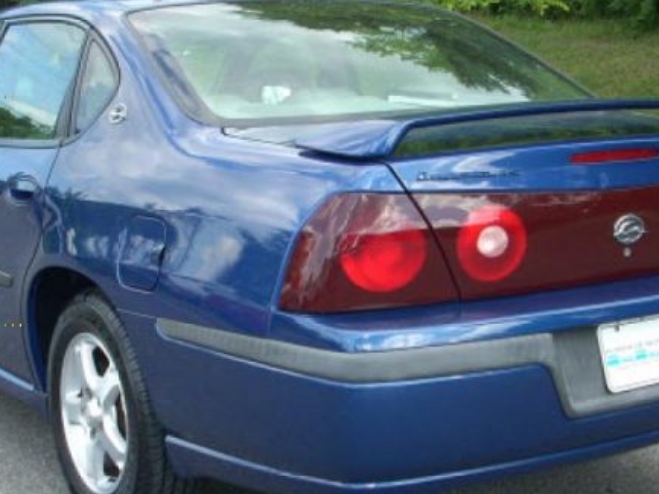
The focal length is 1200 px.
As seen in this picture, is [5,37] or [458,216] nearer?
[458,216]

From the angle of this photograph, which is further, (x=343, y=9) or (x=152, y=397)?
(x=343, y=9)

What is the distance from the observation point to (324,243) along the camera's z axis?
265 cm

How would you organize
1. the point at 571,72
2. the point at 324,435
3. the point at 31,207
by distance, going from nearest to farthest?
the point at 324,435 → the point at 31,207 → the point at 571,72

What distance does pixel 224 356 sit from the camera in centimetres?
278

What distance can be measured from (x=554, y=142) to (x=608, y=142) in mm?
139

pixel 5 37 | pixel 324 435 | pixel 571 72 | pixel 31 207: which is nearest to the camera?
pixel 324 435

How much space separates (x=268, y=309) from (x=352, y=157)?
0.40 m

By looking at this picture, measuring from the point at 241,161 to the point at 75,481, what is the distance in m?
1.14

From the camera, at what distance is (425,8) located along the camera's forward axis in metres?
4.26

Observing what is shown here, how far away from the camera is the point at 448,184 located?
274cm

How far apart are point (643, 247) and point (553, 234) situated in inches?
11.3

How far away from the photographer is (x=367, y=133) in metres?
2.84

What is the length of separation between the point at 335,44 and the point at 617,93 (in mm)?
15169

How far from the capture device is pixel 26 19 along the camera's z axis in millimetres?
4128

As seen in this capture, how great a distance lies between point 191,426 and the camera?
2920mm

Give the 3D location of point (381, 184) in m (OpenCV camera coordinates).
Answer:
(0.12, -0.14, 2.69)

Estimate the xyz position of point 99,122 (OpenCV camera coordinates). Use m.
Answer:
(-0.66, -0.36, 3.44)

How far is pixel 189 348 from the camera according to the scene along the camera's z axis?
2.88 meters

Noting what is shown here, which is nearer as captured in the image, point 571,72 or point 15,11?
point 15,11

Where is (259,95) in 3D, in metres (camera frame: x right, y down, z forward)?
(-0.20, -0.43, 3.43)

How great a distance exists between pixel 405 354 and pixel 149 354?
76cm

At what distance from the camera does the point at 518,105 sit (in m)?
3.06
